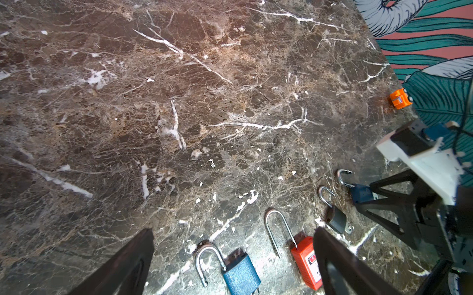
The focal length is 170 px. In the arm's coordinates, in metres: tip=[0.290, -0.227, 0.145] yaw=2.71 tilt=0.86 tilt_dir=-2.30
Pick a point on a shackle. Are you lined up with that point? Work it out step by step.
Shackle: at (273, 210)
Going straight down, the gripper lands at: (196, 221)
Offset right in the picture ≈ 0.111 m
Offset up in the picture ≈ 0.010 m
Picture right, in the arm's axes = (cos(yaw), sin(yaw)) = (cos(2.71), sin(2.71)) = (-0.908, 0.418)
Picture up, in the arm's axes = (-sin(yaw), cos(yaw)) = (-0.418, -0.908)
Move = offset right × picture right + offset up × picture up = 0.111 × (-0.908, 0.418) + 0.010 × (-0.418, -0.908) = (-0.105, 0.037) m
New position = tip + move = (0.290, -0.227) + (-0.105, 0.037) = (0.185, -0.190) m
Length of the move = √((-0.105)² + 0.037²) = 0.111 m
Lined up (within 0.02 m)? 0.111 ≥ 0.02, so no
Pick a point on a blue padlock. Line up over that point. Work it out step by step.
Blue padlock: at (240, 275)
Going straight down, the gripper lands at: (196, 221)
Offset right in the picture ≈ 0.054 m
Offset up in the picture ≈ -0.057 m
Picture right, in the arm's axes = (cos(yaw), sin(yaw)) = (cos(2.71), sin(2.71)) = (-0.908, 0.418)
Picture up, in the arm's axes = (-sin(yaw), cos(yaw)) = (-0.418, -0.908)
Move = offset right × picture right + offset up × picture up = 0.054 × (-0.908, 0.418) + (-0.057) × (-0.418, -0.908) = (-0.025, 0.074) m
New position = tip + move = (0.290, -0.227) + (-0.025, 0.074) = (0.265, -0.153) m
Length of the move = √((-0.025)² + 0.074²) = 0.078 m
Lined up before moving (within 0.02 m)? 0.078 ≥ 0.02, so no
